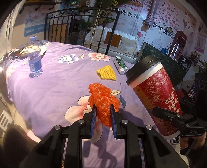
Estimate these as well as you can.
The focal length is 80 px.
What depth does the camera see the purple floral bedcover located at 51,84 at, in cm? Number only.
25.6
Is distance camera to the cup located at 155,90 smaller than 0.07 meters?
No.
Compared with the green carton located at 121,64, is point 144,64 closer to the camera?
Yes.
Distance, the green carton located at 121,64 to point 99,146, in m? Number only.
0.414
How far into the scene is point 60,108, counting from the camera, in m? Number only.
0.196
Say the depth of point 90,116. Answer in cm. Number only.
9.0
